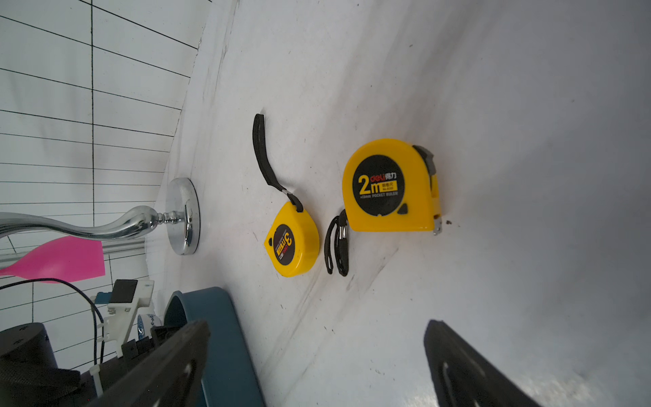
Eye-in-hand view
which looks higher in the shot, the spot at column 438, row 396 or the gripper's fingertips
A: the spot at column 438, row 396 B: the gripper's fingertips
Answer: B
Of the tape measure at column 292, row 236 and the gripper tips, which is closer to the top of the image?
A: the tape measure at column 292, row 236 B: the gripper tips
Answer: A
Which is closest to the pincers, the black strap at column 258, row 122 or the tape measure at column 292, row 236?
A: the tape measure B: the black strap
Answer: A
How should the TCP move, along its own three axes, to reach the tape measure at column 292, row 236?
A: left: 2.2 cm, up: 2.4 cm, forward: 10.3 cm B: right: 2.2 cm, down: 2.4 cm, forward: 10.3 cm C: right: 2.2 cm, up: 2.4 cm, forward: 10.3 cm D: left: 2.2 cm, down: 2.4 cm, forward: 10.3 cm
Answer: D
